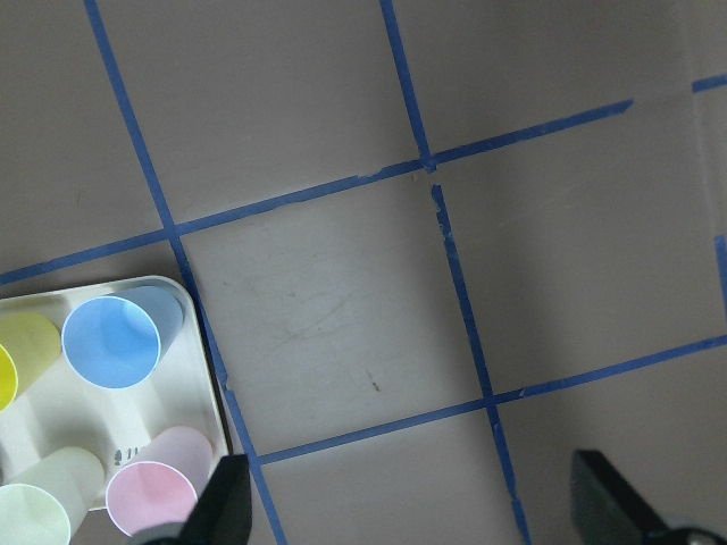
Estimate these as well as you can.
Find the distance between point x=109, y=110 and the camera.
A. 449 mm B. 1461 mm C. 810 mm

A

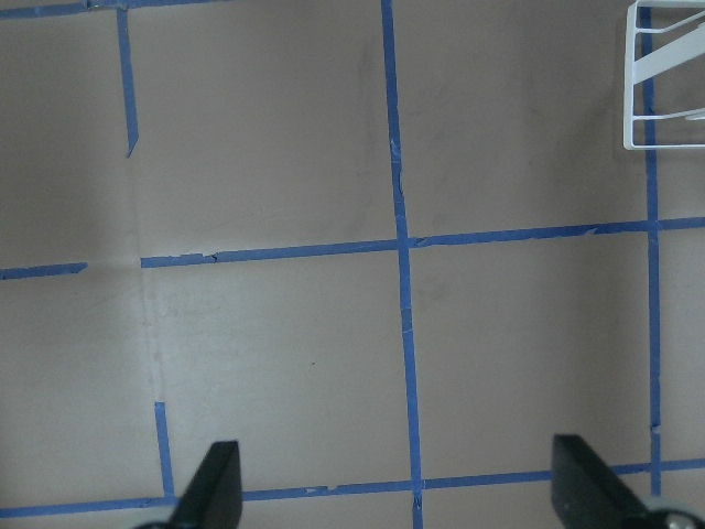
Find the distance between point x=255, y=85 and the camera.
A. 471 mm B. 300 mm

A

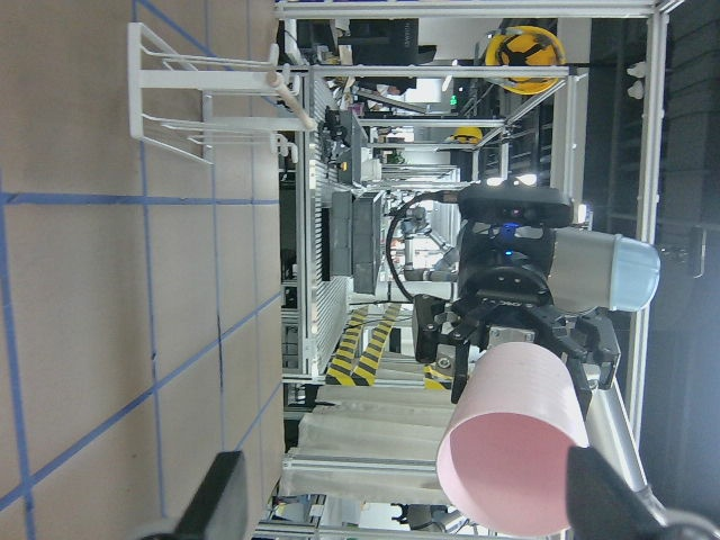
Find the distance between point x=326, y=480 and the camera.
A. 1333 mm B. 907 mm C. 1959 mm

C

